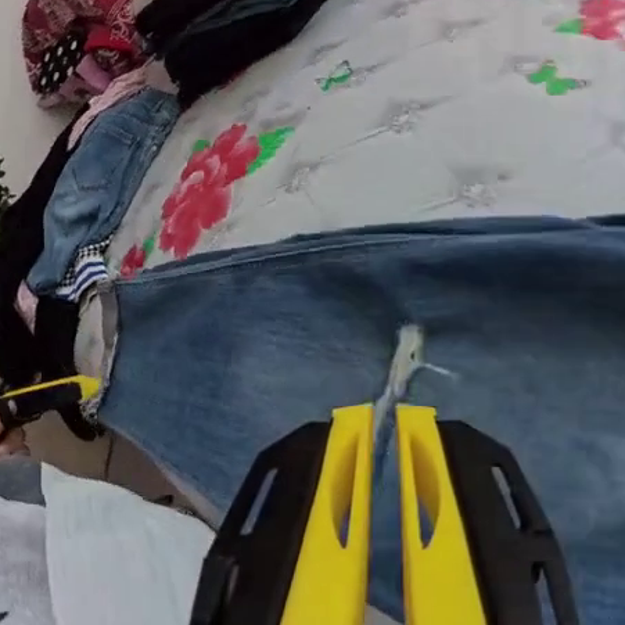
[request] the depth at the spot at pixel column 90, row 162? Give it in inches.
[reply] 29.2 in
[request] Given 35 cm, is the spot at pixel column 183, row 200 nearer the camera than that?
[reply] no
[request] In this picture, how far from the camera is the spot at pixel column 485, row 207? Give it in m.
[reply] 0.264 m
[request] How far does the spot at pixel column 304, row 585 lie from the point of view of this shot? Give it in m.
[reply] 0.059 m
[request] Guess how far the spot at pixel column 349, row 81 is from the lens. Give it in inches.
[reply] 16.6 in
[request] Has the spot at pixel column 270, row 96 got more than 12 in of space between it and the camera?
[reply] yes
